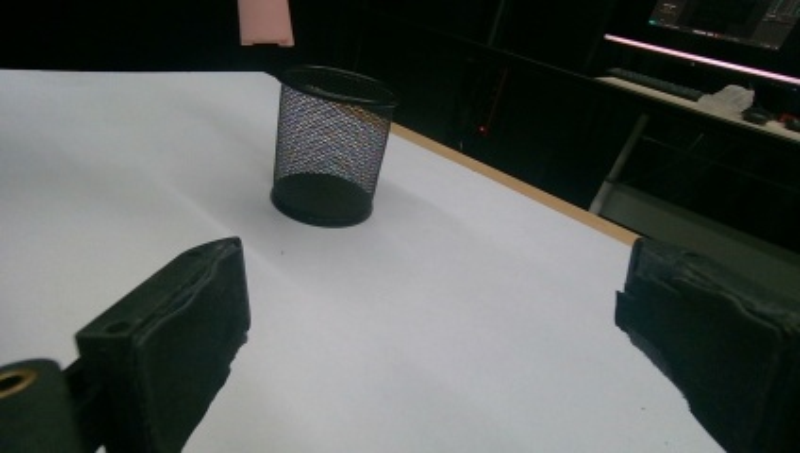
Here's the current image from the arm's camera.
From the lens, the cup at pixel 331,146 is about 0.278 metres away.
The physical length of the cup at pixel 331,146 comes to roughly 0.122 metres.
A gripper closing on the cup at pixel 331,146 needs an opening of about 0.077 metres.
